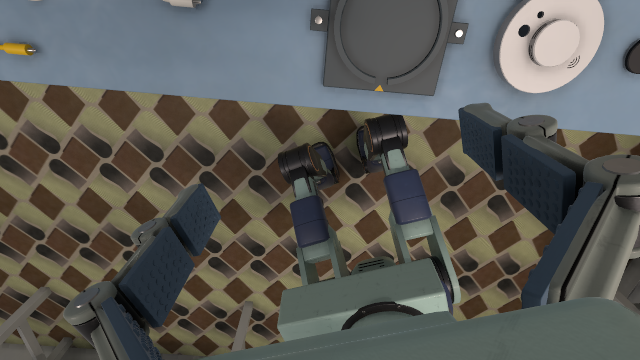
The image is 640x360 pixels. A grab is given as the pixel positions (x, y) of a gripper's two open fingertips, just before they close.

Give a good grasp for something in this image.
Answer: [[537, 75], [565, 8]]

